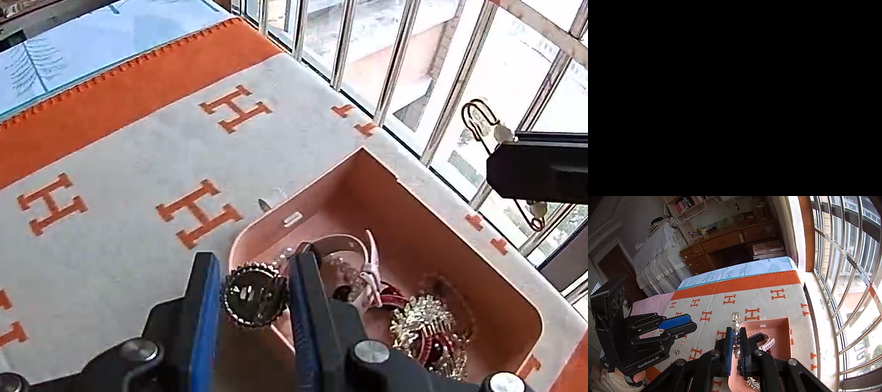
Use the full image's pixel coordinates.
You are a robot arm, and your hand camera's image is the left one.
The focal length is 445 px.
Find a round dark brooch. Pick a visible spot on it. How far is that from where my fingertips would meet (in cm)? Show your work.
Where the fingertips would meet: pixel (245, 272), depth ≈ 13.1 cm
Round dark brooch: pixel (254, 296), depth ≈ 11.9 cm
Forward = object depth − fingertip depth = 11.9 − 13.1 = -1.2 cm
Right of the fingertips ≈ 0.2 cm
Down from the fingertips ≈ 0.4 cm
Distance = √(forward² + right² + down²) = √((-1.2)² + 0.2² + 0.4²) = 1.3 cm
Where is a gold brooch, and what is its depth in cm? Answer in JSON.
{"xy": [423, 317], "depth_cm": 23.9}
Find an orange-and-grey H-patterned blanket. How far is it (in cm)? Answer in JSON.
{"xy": [76, 216], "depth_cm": 31.5}
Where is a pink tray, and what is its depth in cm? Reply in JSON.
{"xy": [524, 302], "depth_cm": 22.5}
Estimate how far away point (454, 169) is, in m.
0.744
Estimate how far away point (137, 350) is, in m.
0.079
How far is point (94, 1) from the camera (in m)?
0.806
